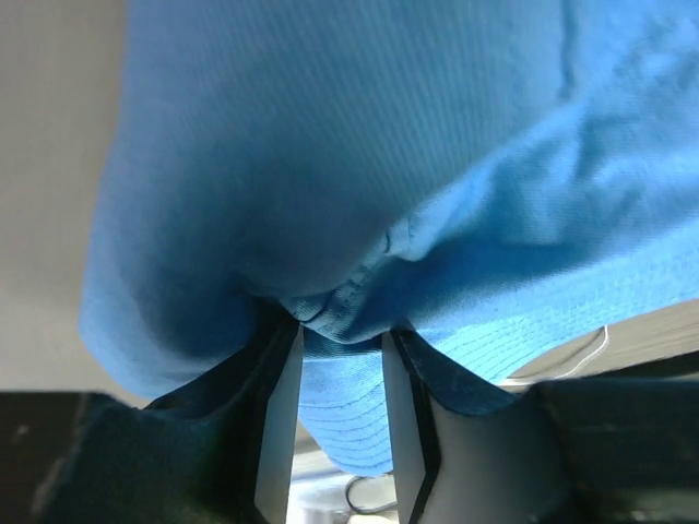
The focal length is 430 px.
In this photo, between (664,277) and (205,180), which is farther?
(664,277)

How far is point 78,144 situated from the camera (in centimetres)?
9.1

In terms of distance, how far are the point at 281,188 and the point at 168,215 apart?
2.6 centimetres

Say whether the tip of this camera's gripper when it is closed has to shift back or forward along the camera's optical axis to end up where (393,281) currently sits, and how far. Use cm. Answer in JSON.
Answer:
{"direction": "back", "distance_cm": 2.3}

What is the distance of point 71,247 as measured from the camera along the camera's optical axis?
11.8 centimetres

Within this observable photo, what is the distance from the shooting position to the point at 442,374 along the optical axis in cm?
8.7

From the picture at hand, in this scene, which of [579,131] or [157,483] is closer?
[157,483]

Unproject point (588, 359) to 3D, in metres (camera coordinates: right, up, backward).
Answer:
(0.117, -0.047, -0.209)

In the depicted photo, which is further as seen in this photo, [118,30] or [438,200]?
[438,200]

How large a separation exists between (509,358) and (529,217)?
0.233 ft

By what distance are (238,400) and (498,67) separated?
82mm

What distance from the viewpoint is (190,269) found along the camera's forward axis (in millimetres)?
107

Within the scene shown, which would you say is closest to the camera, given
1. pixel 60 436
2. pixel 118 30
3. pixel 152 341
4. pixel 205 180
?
pixel 60 436

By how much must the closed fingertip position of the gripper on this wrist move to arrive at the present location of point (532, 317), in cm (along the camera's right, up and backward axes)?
(6.8, 0.0, -0.2)

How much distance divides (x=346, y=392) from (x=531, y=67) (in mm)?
117

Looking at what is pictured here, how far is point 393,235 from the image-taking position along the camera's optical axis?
0.111 meters

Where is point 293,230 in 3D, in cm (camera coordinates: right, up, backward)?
(-1.4, 0.8, -10.5)

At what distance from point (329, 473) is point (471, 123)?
1.156 feet

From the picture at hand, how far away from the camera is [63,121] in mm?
86

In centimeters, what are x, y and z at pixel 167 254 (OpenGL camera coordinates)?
(-4.4, 0.2, -10.4)

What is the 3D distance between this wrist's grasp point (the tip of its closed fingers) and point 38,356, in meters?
0.126

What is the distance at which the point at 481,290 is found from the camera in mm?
128

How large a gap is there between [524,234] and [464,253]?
0.71 inches

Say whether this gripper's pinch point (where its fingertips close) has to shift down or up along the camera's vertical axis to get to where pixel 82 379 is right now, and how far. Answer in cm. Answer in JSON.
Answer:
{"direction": "down", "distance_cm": 3.4}

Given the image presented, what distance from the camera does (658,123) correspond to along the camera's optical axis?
0.105 m

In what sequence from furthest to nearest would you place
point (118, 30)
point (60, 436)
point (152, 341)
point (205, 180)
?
point (152, 341) > point (205, 180) > point (118, 30) > point (60, 436)

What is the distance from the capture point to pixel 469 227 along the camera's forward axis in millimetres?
122
